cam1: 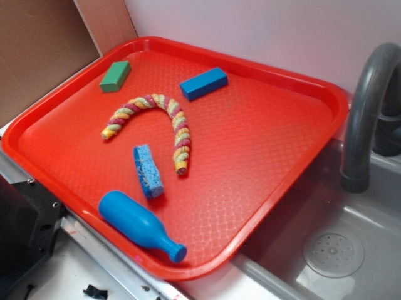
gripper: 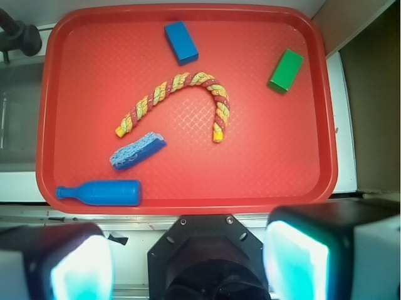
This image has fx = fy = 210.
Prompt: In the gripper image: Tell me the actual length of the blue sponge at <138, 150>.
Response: 7.1 cm

